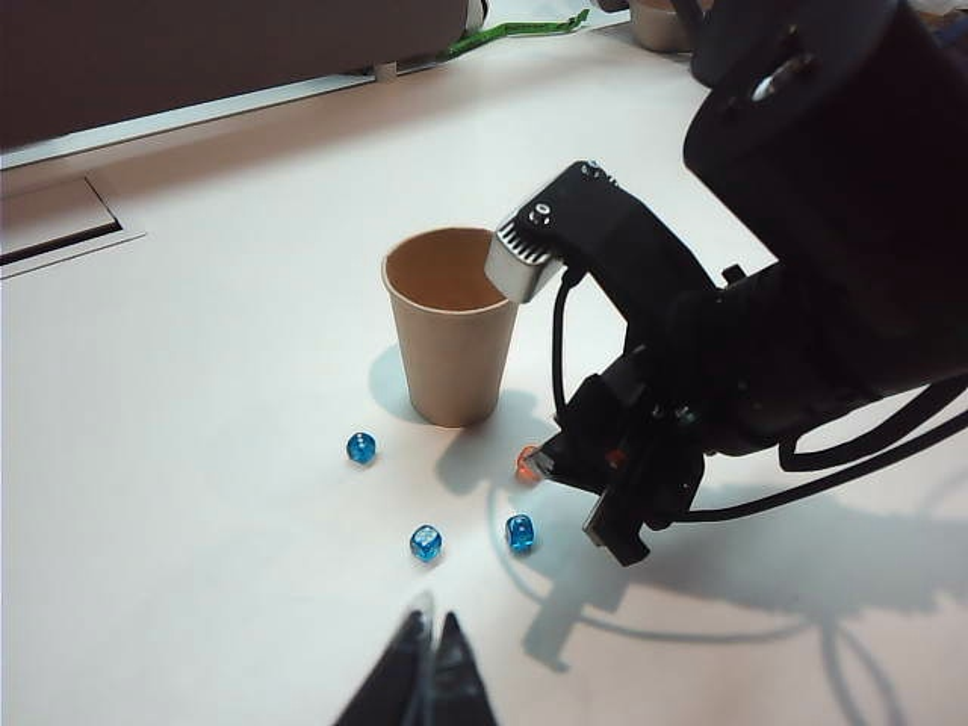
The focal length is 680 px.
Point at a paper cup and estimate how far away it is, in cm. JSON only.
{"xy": [456, 321], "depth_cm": 32.1}
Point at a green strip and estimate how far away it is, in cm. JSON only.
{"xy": [508, 29], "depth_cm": 84.6}
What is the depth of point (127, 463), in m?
0.358
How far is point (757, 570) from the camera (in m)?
0.334
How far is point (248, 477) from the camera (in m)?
0.356
